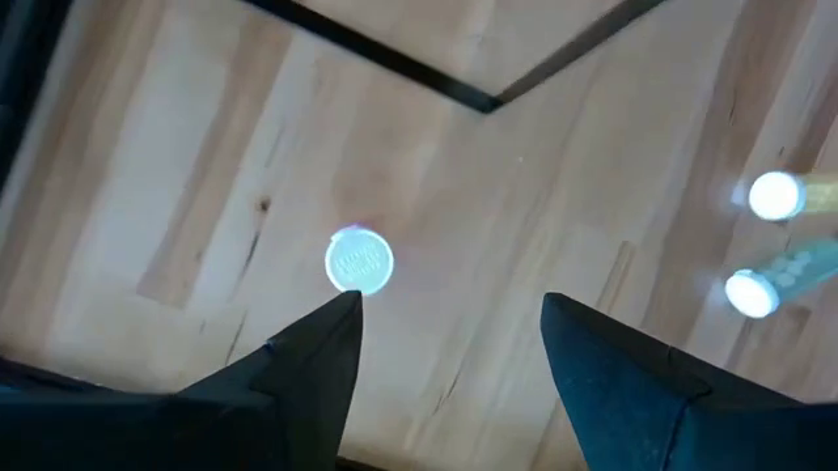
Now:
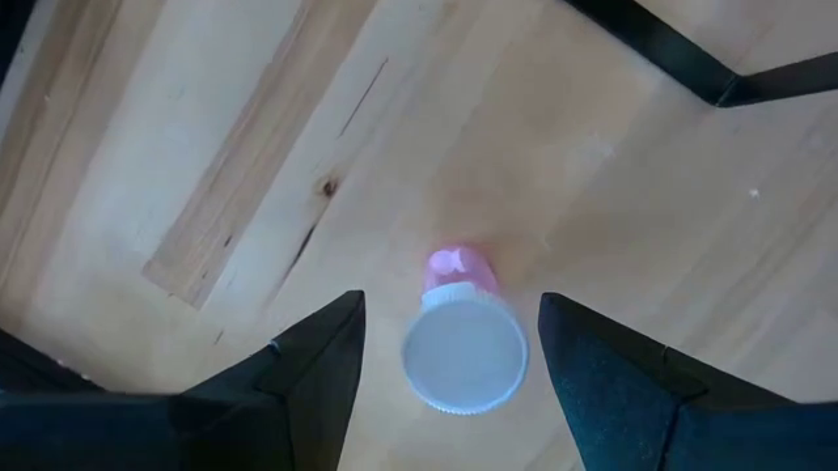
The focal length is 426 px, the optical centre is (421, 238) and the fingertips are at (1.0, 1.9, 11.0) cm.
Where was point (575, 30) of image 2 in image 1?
[398, 87]
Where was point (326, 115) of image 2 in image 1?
[253, 158]
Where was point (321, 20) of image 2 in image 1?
[239, 100]
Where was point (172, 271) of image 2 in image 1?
[160, 286]
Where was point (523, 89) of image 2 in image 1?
[374, 124]
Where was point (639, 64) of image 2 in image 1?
[438, 99]
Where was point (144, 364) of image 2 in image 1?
[147, 363]
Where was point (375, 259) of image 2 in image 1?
[302, 248]
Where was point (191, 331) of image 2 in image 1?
[180, 328]
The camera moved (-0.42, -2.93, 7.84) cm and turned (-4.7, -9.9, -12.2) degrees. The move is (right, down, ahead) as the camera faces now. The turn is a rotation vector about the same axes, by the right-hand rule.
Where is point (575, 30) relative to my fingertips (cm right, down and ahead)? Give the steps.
Same point in image 1: (398, 87)
Lens distortion: small
Without the rotation = (398, 87) rotated by (4.7, 9.9, 12.2) degrees = (510, 51)
Shift in x = 510 − 575 = -65 px
Pixels from centre = 510 − 421 = 89 px
Depth = (focal length × move right − pixels from centre × move ahead) ÷ shift = (426 × (-0.42) − 89 × 7.84) ÷ (-65) = (-178.92 − 697.76) ÷ (-65) = -876.68 ÷ (-65) = 13.5 cm
Right of the camera = (x − centre x) × depth ÷ focal length = (575 − 421) × 13.5 ÷ 426 = 4.9 cm
Down from the camera = (y − centre y) × depth ÷ focal length = (30 − 238) × 13.5 ÷ 426 = -6.6 cm
From the fingertips = (right, down, depth) − fingertips = (4.9, -6.6, 13.5) − (1.0, 1.9, 11.0) = (3.9, -8.5, 2.5) cm
Between the fingers? no
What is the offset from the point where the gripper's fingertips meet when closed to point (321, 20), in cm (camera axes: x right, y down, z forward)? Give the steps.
Same point in image 1: (239, 100)
Lens distortion: small
Without the rotation = (239, 100) rotated by (4.7, 9.9, 12.2) degrees = (351, 41)
Shift in x = 351 − 321 = 30 px
Pixels from centre = 351 − 421 = -70 px
Depth = (focal length × move right − pixels from centre × move ahead) ÷ shift = (426 × (-0.42) − (-70) × 7.84) ÷ 30 = (-178.92 − (-548.8)) ÷ 30 = 369.88 ÷ 30 = 12.3 cm
Right of the camera = (x − centre x) × depth ÷ focal length = (321 − 421) × 12.3 ÷ 426 = -2.9 cm
Down from the camera = (y − centre y) × depth ÷ focal length = (20 − 238) × 12.3 ÷ 426 = -6.3 cm
From the fingertips = (right, down, depth) − fingertips = (-2.9, -6.3, 12.3) − (1.0, 1.9, 11.0) = (-3.9, -8.2, 1.3) cm
Between the fingers? no
